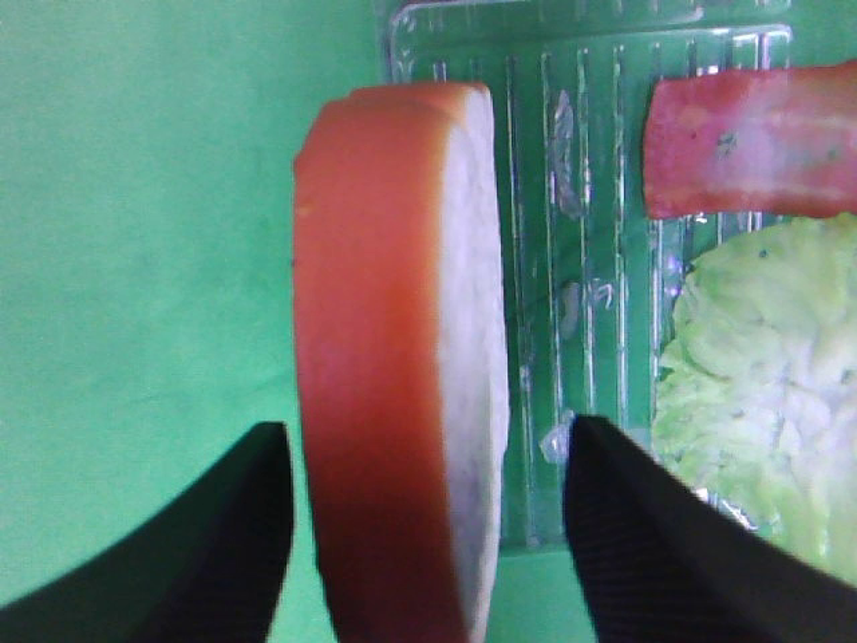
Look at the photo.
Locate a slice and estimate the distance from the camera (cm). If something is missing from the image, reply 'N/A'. 402,362, 7.7 cm
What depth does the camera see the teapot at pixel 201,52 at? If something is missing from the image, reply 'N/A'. N/A
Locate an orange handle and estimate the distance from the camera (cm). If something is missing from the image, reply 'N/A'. N/A
